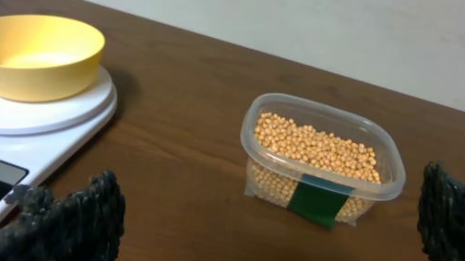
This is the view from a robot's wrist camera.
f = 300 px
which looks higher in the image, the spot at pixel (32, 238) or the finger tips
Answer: The finger tips.
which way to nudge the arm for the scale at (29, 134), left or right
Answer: Left.
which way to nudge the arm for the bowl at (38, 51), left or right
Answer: Left.
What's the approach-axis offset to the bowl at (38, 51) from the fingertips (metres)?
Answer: 0.246 metres.
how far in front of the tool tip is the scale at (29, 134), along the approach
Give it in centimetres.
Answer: 15.3 centimetres.
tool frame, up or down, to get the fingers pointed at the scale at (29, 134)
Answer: Down.
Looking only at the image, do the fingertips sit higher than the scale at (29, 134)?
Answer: No.
